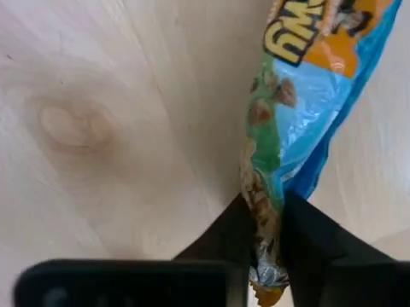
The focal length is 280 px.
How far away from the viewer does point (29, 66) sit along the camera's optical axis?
0.094 metres

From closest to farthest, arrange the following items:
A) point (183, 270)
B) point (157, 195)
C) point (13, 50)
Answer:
1. point (183, 270)
2. point (13, 50)
3. point (157, 195)

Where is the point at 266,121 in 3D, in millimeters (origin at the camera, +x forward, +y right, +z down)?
(80, 18, -9)

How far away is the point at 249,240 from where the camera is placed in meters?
0.075

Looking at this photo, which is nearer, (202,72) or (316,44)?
(316,44)

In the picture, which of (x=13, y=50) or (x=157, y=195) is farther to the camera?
(x=157, y=195)

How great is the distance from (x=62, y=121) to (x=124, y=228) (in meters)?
0.050

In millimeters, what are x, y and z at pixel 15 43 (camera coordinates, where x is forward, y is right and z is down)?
(91, -59, -35)

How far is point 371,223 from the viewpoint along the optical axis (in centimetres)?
13.3

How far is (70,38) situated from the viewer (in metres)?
0.092

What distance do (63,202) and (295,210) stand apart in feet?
0.292

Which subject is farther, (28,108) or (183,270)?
(28,108)

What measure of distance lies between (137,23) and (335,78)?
64mm

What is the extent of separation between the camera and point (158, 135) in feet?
0.350

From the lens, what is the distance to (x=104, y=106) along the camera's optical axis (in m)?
0.101

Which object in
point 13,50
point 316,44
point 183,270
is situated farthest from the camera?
point 13,50

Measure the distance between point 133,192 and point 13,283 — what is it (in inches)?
2.71

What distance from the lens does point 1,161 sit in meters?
0.105

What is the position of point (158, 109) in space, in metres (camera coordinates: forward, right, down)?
(0.103, -0.017, -0.016)

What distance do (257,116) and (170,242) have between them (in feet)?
0.243

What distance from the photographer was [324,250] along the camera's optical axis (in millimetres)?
60

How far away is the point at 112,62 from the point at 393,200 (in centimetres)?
14.0

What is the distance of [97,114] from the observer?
10.2 centimetres
